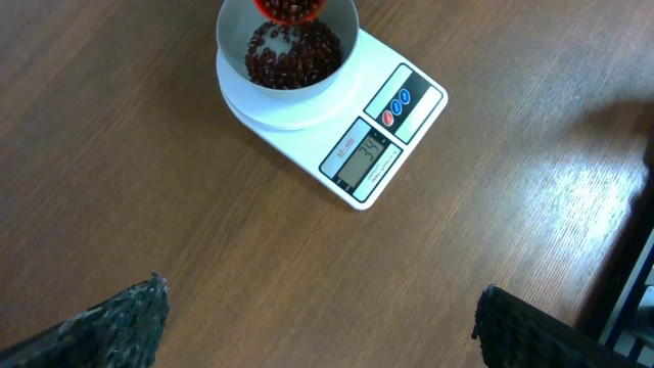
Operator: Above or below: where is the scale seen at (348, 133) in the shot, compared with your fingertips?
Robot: above
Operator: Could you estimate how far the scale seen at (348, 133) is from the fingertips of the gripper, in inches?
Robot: 9.7
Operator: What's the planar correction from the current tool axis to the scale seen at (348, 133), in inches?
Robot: 0.8 right / 1.0 down
